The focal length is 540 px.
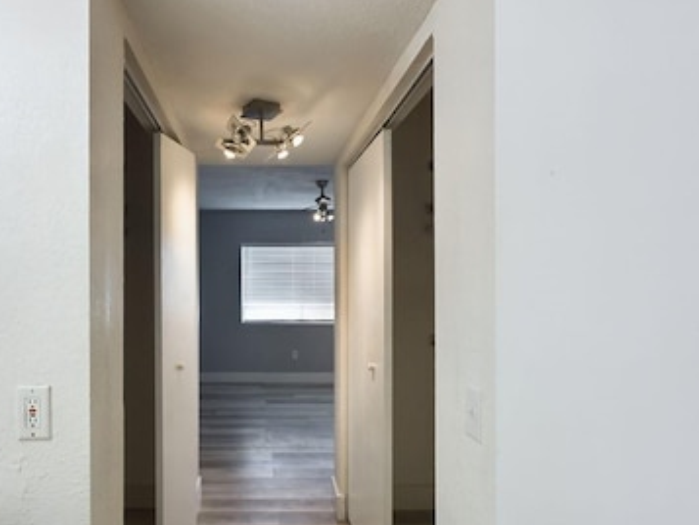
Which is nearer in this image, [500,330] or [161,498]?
[500,330]

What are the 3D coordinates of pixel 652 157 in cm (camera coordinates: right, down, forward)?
(27, -9, 57)

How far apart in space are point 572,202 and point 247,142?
83.4 inches

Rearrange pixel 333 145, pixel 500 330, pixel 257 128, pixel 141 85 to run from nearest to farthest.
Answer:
pixel 500 330 < pixel 141 85 < pixel 257 128 < pixel 333 145

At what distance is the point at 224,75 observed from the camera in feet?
7.02

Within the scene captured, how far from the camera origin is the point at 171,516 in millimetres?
2296

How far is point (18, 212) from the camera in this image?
117 centimetres

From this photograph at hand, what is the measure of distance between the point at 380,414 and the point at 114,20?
6.19 feet

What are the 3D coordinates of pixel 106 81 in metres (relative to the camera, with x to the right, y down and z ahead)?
(-0.64, -0.47, 1.38)

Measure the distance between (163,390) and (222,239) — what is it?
19.5 feet

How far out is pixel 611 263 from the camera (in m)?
0.62

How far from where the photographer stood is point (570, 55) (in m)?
0.71

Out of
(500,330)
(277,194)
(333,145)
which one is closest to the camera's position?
(500,330)

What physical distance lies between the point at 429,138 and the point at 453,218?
2.31m

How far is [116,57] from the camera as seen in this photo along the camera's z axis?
150cm

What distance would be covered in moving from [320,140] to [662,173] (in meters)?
2.73

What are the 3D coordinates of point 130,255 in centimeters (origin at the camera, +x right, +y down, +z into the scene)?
(-156, -5, 362)

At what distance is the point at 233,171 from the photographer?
17.0ft

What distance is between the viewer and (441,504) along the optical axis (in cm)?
158

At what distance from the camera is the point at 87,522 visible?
111 cm

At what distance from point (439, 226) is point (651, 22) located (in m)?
1.10

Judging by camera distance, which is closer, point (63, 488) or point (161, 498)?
point (63, 488)

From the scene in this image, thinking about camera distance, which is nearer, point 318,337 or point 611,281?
point 611,281
